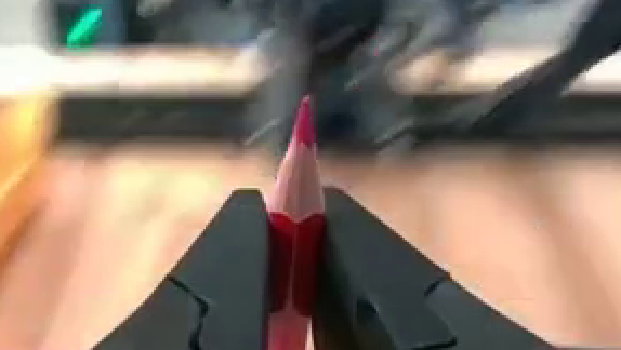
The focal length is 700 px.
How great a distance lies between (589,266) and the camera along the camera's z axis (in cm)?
49.1

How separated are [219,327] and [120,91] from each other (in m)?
0.624

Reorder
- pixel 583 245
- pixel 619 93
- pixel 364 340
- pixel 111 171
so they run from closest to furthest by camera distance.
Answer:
pixel 364 340 → pixel 583 245 → pixel 111 171 → pixel 619 93

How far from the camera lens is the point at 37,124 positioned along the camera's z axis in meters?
0.512

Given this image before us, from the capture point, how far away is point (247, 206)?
9.8cm

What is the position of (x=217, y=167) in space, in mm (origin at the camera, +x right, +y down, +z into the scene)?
(-79, -7, 582)

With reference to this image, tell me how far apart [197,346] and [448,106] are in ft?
1.864

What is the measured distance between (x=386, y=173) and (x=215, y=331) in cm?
51.6

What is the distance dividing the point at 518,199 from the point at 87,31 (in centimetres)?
152.0

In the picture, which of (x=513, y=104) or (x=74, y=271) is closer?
(x=74, y=271)

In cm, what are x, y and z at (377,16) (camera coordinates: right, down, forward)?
(5.1, -12.5, 55.0)

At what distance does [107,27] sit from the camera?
1.658m

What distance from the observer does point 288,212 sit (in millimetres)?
96

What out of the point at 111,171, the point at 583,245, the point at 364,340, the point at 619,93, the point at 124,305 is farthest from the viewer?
the point at 619,93

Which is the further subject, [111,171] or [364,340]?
[111,171]

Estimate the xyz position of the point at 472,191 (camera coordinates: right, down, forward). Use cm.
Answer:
(12.2, 1.1, 55.8)

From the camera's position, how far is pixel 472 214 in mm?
535

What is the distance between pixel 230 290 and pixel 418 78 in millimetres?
574

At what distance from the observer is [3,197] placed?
454 mm

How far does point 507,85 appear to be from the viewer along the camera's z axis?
2.006 feet

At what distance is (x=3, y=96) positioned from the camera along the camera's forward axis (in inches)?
20.98

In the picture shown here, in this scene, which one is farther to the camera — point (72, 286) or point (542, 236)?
point (542, 236)

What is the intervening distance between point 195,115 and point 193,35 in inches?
51.24
